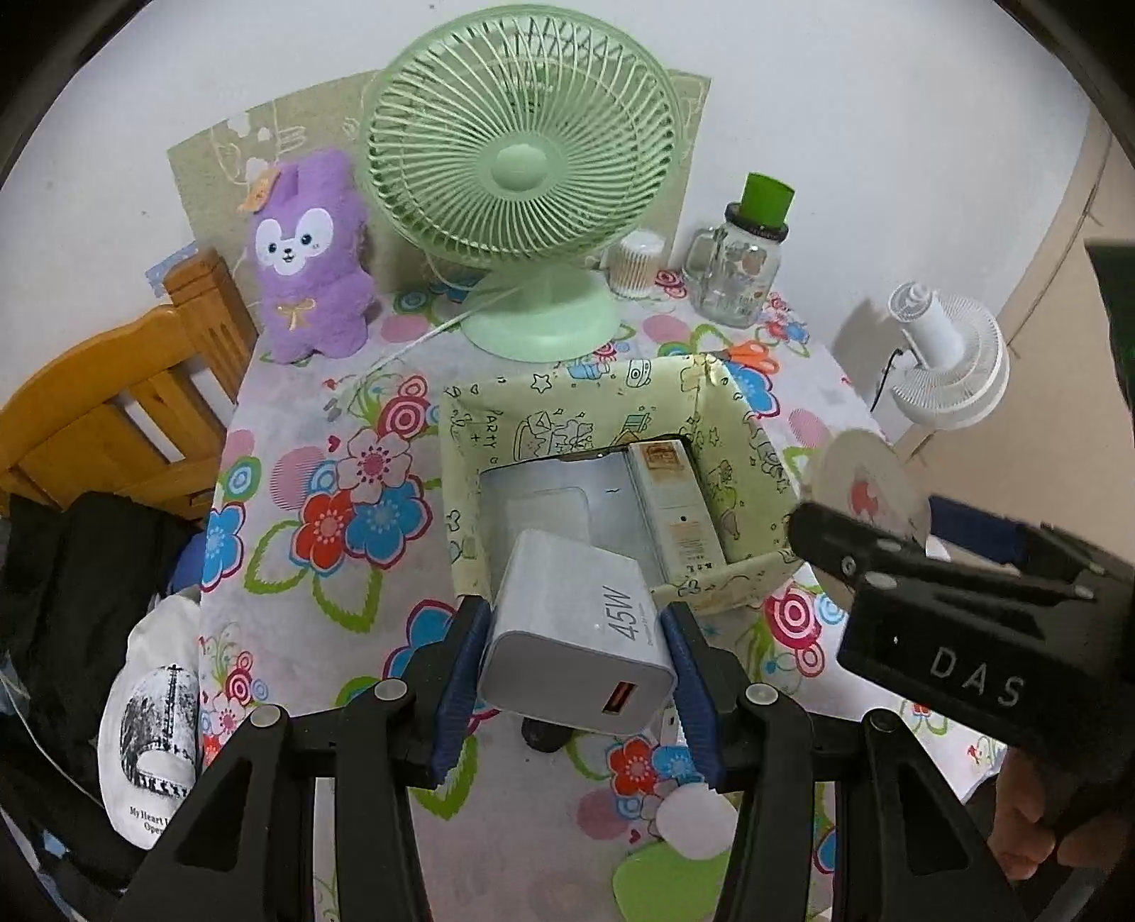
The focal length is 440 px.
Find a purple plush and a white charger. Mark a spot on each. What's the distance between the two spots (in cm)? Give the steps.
Purple plush: pixel (317, 293), depth ≈ 33.8 cm
White charger: pixel (577, 651), depth ≈ 9.2 cm
Gap across the image ≈ 33.9 cm
Depth gap = 33.8 - 9.2 = 24.6 cm
Total distance = sqrt(gap across the image^2 + depth gap^2) = sqrt(33.9^2 + 24.6^2) = 41.9 cm
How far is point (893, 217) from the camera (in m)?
0.484
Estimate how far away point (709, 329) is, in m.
0.465
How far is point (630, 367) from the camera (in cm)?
27.9
